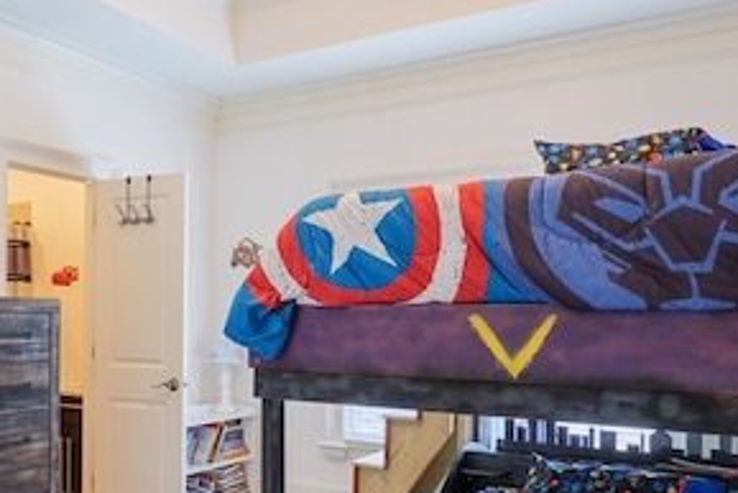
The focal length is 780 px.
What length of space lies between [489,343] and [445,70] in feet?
10.0

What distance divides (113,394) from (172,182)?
3.97 feet

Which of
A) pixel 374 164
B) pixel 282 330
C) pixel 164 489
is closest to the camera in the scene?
pixel 282 330

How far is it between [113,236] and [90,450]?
1223 millimetres

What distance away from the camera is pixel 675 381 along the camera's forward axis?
1623 millimetres

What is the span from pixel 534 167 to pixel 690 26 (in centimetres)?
96

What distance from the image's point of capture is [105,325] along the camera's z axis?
4.25 meters

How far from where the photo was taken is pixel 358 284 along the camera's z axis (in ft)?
6.24

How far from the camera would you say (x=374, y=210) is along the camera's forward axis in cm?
190

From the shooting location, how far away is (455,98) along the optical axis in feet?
15.0

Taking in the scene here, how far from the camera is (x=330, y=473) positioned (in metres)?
4.71

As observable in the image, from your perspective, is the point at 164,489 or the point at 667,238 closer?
the point at 667,238

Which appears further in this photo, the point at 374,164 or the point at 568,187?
the point at 374,164

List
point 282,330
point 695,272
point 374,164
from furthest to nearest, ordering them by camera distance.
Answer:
point 374,164 → point 282,330 → point 695,272

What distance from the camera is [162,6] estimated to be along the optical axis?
403 centimetres

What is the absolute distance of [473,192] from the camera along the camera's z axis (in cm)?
180

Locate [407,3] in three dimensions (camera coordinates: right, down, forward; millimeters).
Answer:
(177, -1209, 4120)

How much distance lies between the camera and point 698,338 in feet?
5.31

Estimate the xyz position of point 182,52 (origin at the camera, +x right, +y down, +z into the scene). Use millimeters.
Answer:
(-1033, -1049, 4327)

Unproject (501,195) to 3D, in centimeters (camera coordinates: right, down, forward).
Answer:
(28, -10, 175)

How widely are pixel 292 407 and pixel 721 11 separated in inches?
122

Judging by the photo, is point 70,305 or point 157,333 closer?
point 157,333

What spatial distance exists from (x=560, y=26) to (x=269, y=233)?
2102 millimetres
